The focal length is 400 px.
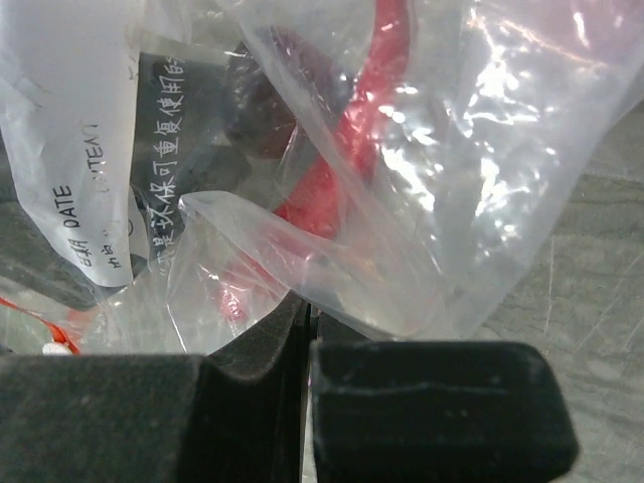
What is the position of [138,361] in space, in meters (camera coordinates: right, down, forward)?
(-0.017, 0.011, 0.035)

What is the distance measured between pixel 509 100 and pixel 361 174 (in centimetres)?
6.9

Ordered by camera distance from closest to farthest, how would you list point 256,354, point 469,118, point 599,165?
point 256,354 < point 599,165 < point 469,118

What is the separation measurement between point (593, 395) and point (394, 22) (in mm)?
160

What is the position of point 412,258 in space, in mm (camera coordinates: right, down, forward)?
(38, 9, 184)

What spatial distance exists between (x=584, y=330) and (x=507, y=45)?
0.353ft

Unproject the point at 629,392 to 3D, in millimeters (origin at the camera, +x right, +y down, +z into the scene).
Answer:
(101, 52, 131)

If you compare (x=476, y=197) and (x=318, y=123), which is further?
(x=318, y=123)

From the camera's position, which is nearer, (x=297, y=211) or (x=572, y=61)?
(x=572, y=61)

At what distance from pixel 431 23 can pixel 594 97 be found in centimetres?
6.7

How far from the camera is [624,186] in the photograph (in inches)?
5.00

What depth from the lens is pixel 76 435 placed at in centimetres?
3.1

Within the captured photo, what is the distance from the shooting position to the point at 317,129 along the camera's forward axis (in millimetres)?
189

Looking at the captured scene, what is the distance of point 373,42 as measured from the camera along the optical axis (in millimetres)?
169

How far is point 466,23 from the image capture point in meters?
0.152

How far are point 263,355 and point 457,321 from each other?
0.114m

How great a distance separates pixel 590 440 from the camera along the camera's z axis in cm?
13.8

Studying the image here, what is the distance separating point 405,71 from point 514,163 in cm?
6.0

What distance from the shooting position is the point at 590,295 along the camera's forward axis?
13.4 cm

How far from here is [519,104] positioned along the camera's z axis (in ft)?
0.497

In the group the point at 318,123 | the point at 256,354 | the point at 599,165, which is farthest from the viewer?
the point at 318,123

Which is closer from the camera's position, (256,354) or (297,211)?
(256,354)

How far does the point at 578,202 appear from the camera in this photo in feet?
0.439
